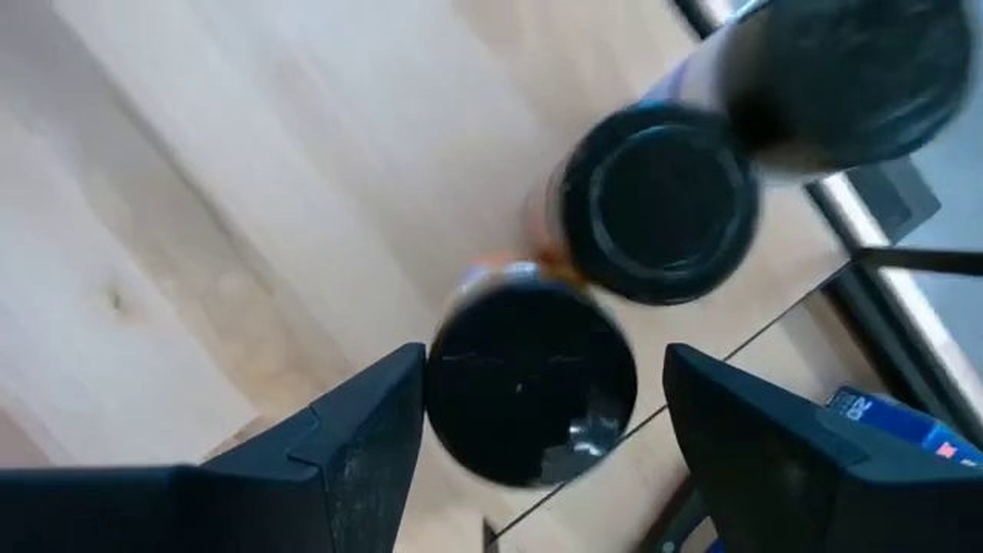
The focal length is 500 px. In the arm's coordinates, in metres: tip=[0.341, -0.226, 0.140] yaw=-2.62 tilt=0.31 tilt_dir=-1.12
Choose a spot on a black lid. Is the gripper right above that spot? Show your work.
Black lid: at (661, 191)
Going straight down, the gripper lands at: (548, 362)
Gap right in the picture ≈ 0.024 m
Gap up in the picture ≈ 0.037 m
Picture right, in the arm's axes = (cos(yaw), sin(yaw)) = (cos(-2.62), sin(-2.62)) = (-0.867, -0.498)
Picture up, in the arm's axes = (-sin(yaw), cos(yaw)) = (0.498, -0.867)
Move = gap right × picture right + gap up × picture up = 0.024 × (-0.867, -0.498) + 0.037 × (0.498, -0.867) = (-0.002, -0.044) m
New position = tip + move = (0.341, -0.226) + (-0.002, -0.044) = (0.339, -0.270) m
Distance to move = √((-0.002)² + (-0.044)²) = 0.044 m
Lined up (within 0.02 m)? 0.044 ≥ 0.02, so no
